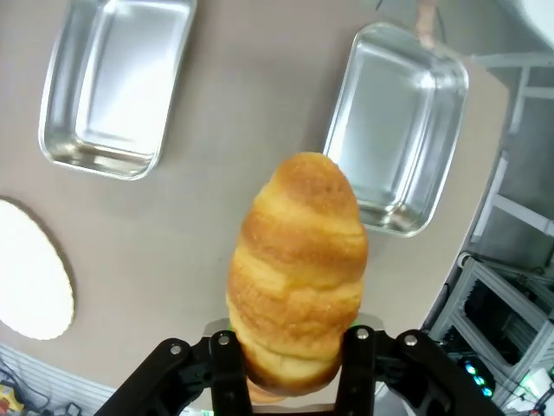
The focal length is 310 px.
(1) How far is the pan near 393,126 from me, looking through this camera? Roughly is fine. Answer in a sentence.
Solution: The distance from the camera to the pan near 393,126 is 12 inches.
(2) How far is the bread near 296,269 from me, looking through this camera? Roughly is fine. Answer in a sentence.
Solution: The distance from the camera to the bread near 296,269 is 4 inches.
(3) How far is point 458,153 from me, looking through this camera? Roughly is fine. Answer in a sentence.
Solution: The distance from the camera to point 458,153 is 13 inches.
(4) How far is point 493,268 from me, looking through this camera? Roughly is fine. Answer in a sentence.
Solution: The distance from the camera to point 493,268 is 54 inches.
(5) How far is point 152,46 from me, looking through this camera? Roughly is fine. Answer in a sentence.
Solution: The distance from the camera to point 152,46 is 10 inches.
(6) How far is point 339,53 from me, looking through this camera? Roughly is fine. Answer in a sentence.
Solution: The distance from the camera to point 339,53 is 11 inches.
